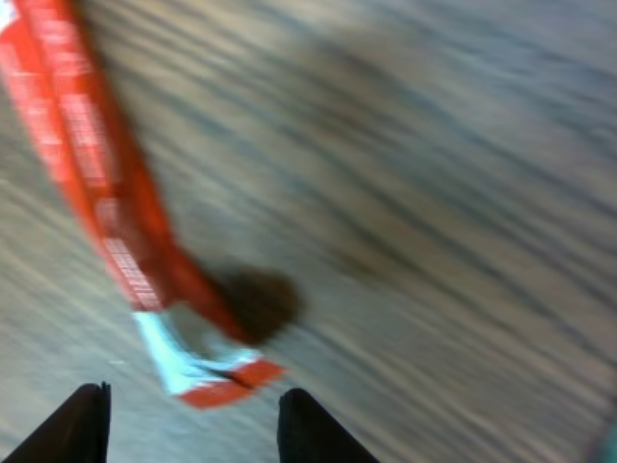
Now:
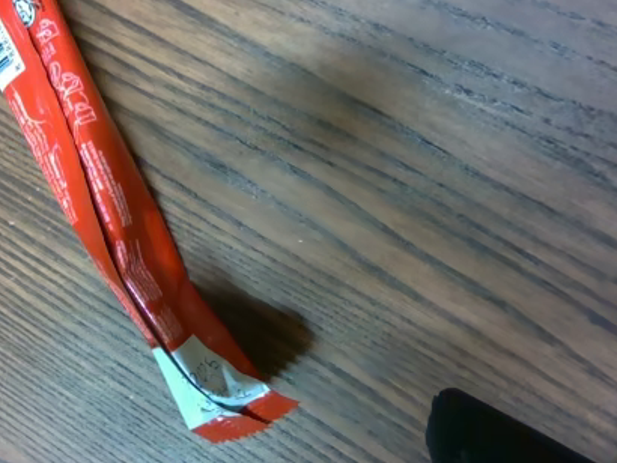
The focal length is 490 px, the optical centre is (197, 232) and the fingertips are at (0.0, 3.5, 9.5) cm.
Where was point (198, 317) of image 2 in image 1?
[185, 281]
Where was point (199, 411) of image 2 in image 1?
[183, 377]
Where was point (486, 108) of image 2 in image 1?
[493, 70]
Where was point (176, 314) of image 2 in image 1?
[163, 278]
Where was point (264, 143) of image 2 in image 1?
[259, 102]
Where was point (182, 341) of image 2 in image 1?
[168, 305]
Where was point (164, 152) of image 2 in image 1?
[156, 110]
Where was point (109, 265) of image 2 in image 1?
[91, 225]
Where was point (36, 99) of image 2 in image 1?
[22, 51]
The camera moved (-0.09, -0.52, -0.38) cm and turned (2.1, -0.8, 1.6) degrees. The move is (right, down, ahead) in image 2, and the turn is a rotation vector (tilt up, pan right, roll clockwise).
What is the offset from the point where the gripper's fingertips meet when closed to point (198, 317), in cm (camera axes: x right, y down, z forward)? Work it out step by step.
In image 1: (185, 281)
Lens distortion: small
Without the rotation = (185, 281) rotated by (-2.1, 0.8, -1.6) degrees = (193, 299)
Parallax in y = 299 - 317 = -18 px
Pixels from centre = 299 - 232 = 67 px
Depth = (focal length · move down - pixels from centre · move ahead) / parallax = (490 · (-0.52) - 67 · (-0.38)) / (-18) = (-254.8 - (-25.46)) / (-18) = -229.34 / (-18) = 12.7 cm
Right of the camera = (x - centre x) · depth / focal length = (198 - 197) · 12.7 / 490 = 0.0 cm
Down from the camera = (y - centre y) · depth / focal length = (317 - 232) · 12.7 / 490 = 2.2 cm
Offset = (right, down, depth) - fingertips = (0.0, 2.2, 12.7) - (0.0, 3.5, 9.5) = (0.0, -1.3, 3.2) cm
Between the fingers? no
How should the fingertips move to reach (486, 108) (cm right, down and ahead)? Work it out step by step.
In image 1: (493, 70)
Lens distortion: small
Without the rotation = (493, 70) rotated by (-2.1, 0.8, -1.6) degrees = (494, 80)
Parallax in y = 80 - 108 = -28 px
Pixels from centre = 80 - 232 = -152 px
Depth = (focal length · move down - pixels from centre · move ahead) / parallax = (490 · (-0.52) - (-152) · (-0.38)) / (-28) = (-254.8 - 57.76) / (-28) = -312.56 / (-28) = 11.2 cm
Right of the camera = (x - centre x) · depth / focal length = (486 - 197) · 11.2 / 490 = 6.6 cm
Down from the camera = (y - centre y) · depth / focal length = (108 - 232) · 11.2 / 490 = -2.8 cm
Offset = (right, down, depth) - fingertips = (6.6, -2.8, 11.2) - (0.0, 3.5, 9.5) = (6.6, -6.3, 1.7) cm
Between the fingers? no
